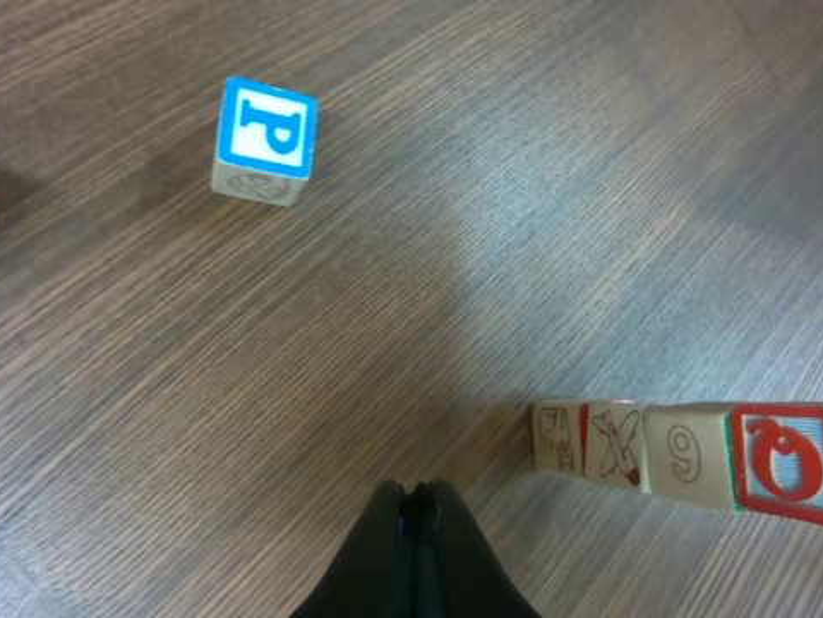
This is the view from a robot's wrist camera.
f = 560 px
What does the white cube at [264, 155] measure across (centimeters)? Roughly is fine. I'd say 3 cm.
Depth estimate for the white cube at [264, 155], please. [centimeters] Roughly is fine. Estimated at 18 cm.
